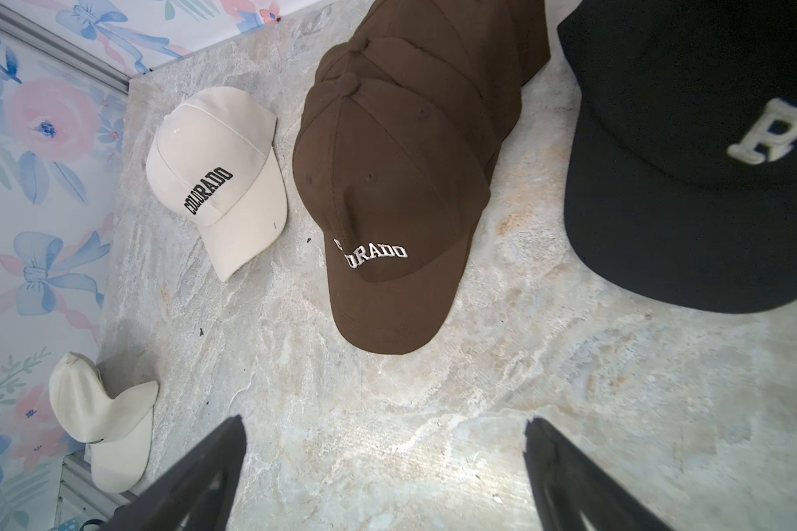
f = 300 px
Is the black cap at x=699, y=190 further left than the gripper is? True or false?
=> false
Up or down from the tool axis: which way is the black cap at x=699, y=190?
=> The gripper should go up.
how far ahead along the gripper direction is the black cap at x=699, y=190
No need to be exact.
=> Looks like 0.14 metres.
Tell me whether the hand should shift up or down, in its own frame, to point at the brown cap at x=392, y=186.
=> Move the gripper up.
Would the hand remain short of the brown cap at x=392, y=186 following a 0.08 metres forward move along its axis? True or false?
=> true
